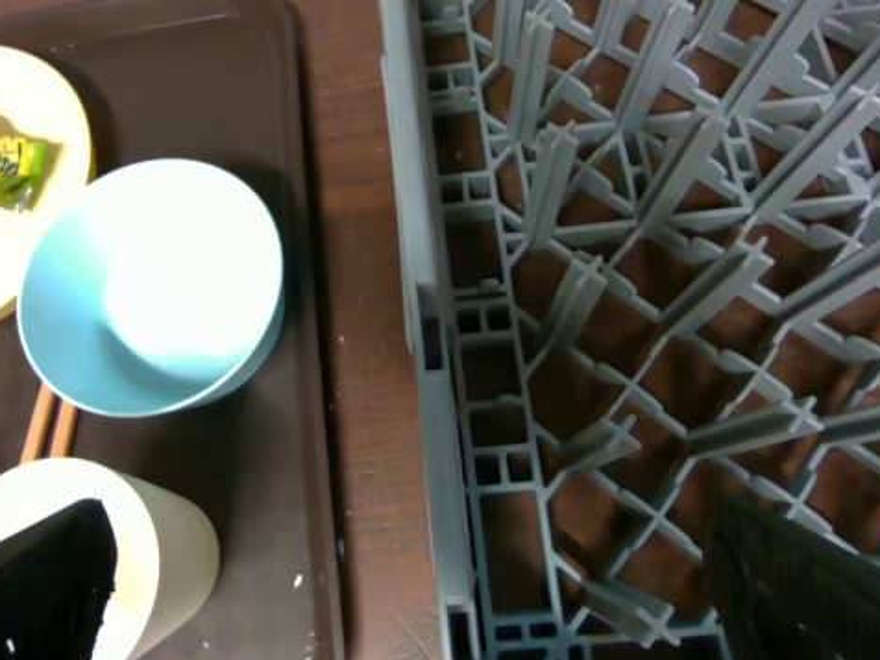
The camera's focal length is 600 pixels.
Q1. Tell me the sideways distance I'd have to cover to line up with the wooden chopstick at pixel 43,409. Report lengths in inches. Tell me briefly.
A1. Probably 6.8 in to the left.

Q2. Check: the blue bowl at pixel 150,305 lies to the left of the end effector?
A2. yes

Q3. What's the along-axis gap between the gripper tips and the blue bowl, in inches? Tell me briefly.
A3. 8.0 in in the pointing direction.

Q4. Along the tool's pointing axis, how far past the tip is the wooden chopstick at pixel 43,409, in inches? Tell me briefly.
A4. 6.9 in ahead.

